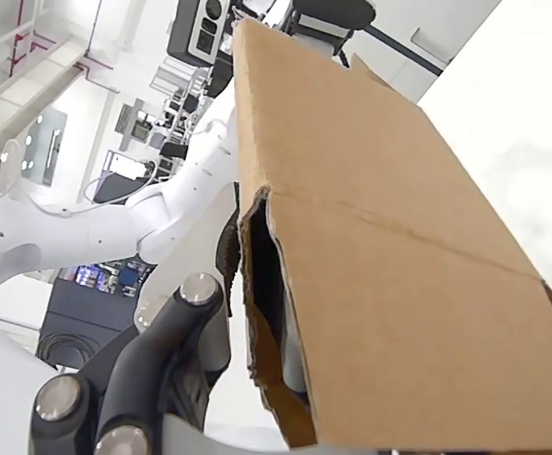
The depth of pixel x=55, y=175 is 646 centimeters.
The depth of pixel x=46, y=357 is 62 centimeters.
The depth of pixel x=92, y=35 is 654 centimeters.
